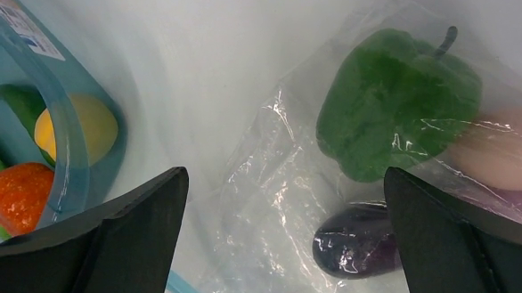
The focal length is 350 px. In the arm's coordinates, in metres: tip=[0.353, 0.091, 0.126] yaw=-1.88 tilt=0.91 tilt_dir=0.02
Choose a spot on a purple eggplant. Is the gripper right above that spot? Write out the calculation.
Purple eggplant: at (354, 242)
Where the gripper would land: (330, 160)
Gap right in the image ≈ 0.013 m
Gap up in the image ≈ -0.051 m
Image right, in the arm's axes = (cos(yaw), sin(yaw)) = (cos(-1.88), sin(-1.88)) = (-0.304, -0.953)
Image up, in the arm's axes = (-sin(yaw), cos(yaw)) = (0.953, -0.304)
Move = gap right × image right + gap up × image up = 0.013 × (-0.304, -0.953) + (-0.051) × (0.953, -0.304) = (-0.053, 0.003) m
Goal = tip + move = (0.353, 0.091) + (-0.053, 0.003) = (0.300, 0.094) m
Distance to move = √((-0.053)² + 0.003²) = 0.053 m
Lined up (within 0.02 m)? 0.053 ≥ 0.02, so no
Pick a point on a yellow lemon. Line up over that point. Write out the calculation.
Yellow lemon: at (98, 122)
Where the gripper would land: (330, 160)
Gap right in the image ≈ -0.214 m
Gap up in the image ≈ 0.025 m
Image right, in the arm's axes = (cos(yaw), sin(yaw)) = (cos(-1.88), sin(-1.88)) = (-0.304, -0.953)
Image up, in the arm's axes = (-sin(yaw), cos(yaw)) = (0.953, -0.304)
Move = gap right × image right + gap up × image up = -0.214 × (-0.304, -0.953) + 0.025 × (0.953, -0.304) = (0.089, 0.196) m
Goal = tip + move = (0.353, 0.091) + (0.089, 0.196) = (0.442, 0.287) m
Distance to move = √(0.089² + 0.196²) = 0.215 m
Lined up before the move (within 0.02 m)? 0.215 ≥ 0.02, so no
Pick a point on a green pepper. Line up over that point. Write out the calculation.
Green pepper: at (403, 96)
Where the gripper would land: (330, 160)
Gap right in the image ≈ 0.044 m
Gap up in the image ≈ 0.035 m
Image right, in the arm's axes = (cos(yaw), sin(yaw)) = (cos(-1.88), sin(-1.88)) = (-0.304, -0.953)
Image up, in the arm's axes = (-sin(yaw), cos(yaw)) = (0.953, -0.304)
Move = gap right × image right + gap up × image up = 0.044 × (-0.304, -0.953) + 0.035 × (0.953, -0.304) = (0.020, -0.053) m
Goal = tip + move = (0.353, 0.091) + (0.020, -0.053) = (0.373, 0.038) m
Distance to move = √(0.020² + (-0.053)²) = 0.057 m
Lined up before the move (within 0.02 m)? 0.057 ≥ 0.02, so no
